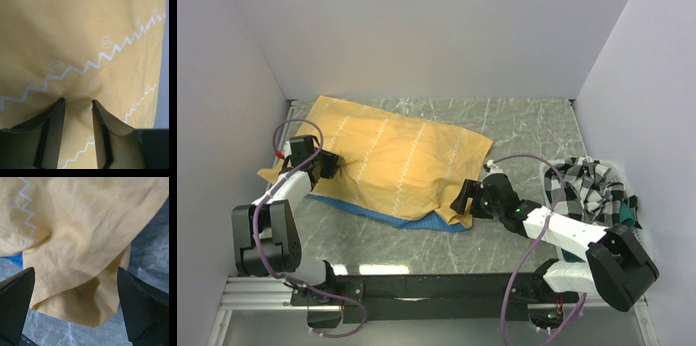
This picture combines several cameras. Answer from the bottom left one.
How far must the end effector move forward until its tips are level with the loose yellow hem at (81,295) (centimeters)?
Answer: 0.9 cm
